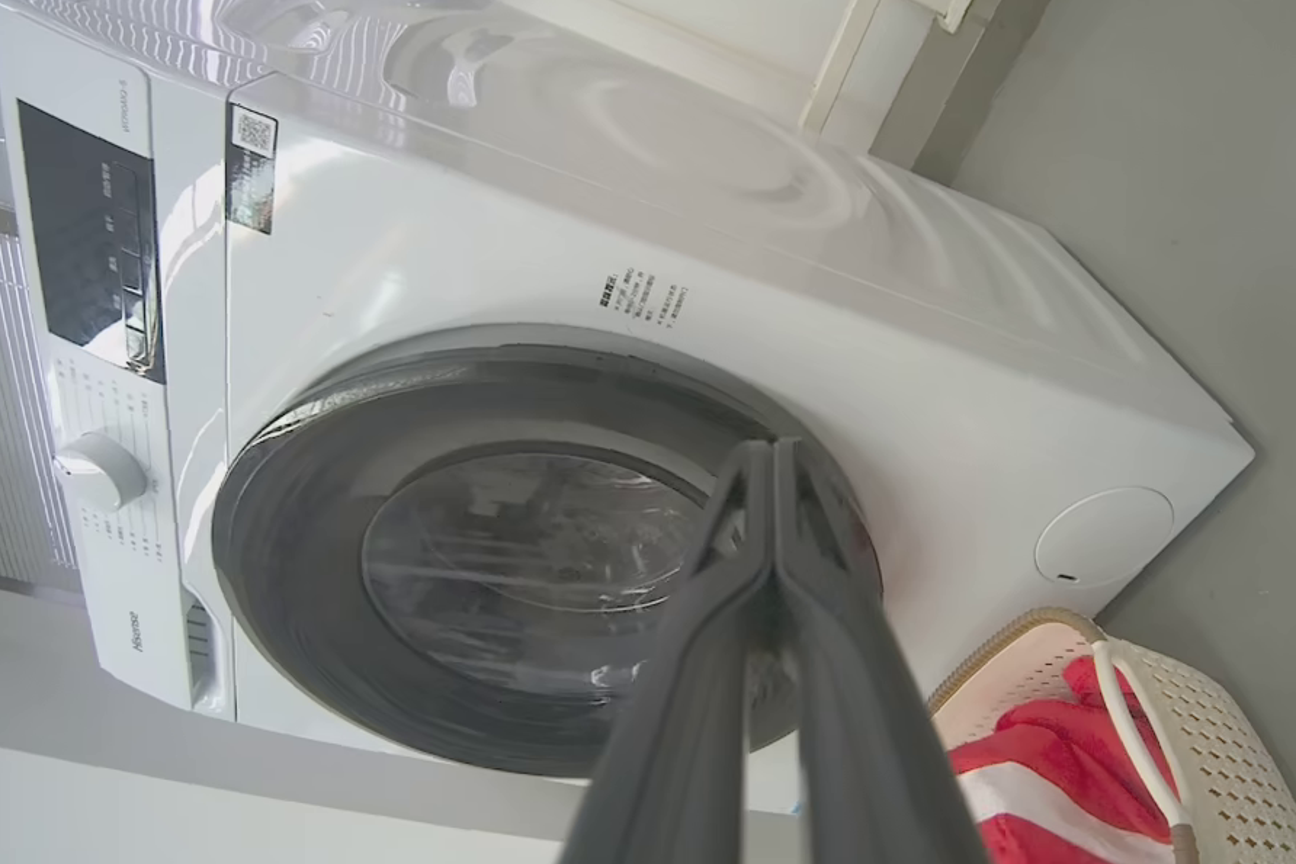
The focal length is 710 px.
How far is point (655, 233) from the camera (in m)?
0.402
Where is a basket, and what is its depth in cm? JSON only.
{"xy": [1237, 825], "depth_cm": 37.3}
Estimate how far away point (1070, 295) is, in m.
0.629
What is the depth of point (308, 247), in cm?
37.2
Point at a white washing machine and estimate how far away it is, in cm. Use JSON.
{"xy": [455, 273], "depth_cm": 38.3}
